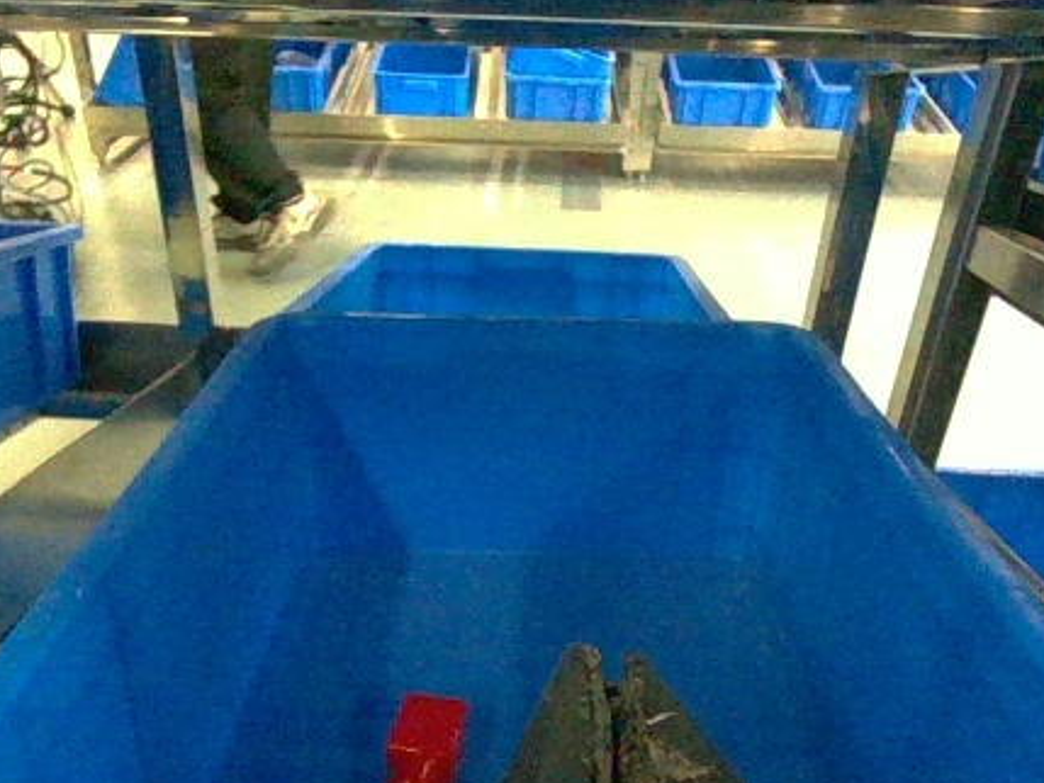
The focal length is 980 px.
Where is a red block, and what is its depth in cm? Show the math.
Pixel: (427, 757)
Endpoints: (386, 755), (459, 763)
Size in pixels = √((459 − 386)² + (763 − 755)²) = 73 px
Real size ≈ 3.4 cm
Depth = focal length × real size / size in pixels = 980 × 3.4 / 73 = 45.6 cm
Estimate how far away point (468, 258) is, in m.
0.998
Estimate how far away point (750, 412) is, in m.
0.590
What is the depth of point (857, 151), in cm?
90.6
